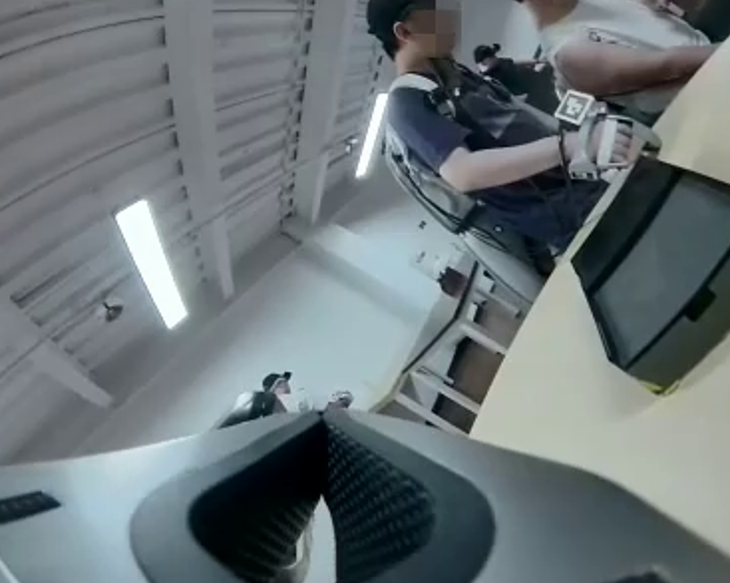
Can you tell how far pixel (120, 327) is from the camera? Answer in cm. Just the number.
220.8
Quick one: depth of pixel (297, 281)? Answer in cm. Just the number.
379.3
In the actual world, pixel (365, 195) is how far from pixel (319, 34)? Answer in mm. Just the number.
2819
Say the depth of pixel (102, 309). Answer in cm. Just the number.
137.8
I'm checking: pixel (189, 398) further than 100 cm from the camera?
Yes.
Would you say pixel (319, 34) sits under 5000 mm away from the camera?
Yes.
